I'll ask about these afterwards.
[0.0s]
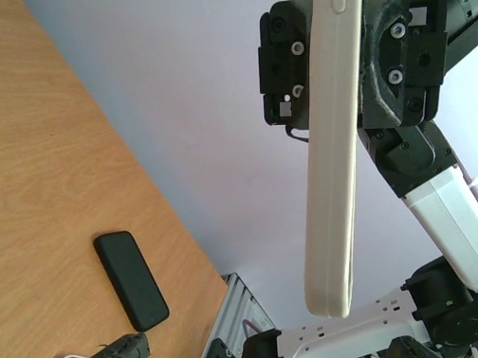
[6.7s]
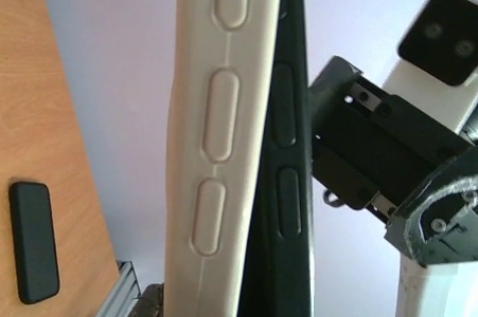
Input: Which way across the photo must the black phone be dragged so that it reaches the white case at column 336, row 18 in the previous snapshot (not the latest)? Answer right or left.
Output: right
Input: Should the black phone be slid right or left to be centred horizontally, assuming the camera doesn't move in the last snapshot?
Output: right
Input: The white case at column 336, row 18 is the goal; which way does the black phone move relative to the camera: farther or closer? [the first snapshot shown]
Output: closer
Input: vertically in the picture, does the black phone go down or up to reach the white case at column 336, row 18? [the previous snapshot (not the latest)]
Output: up
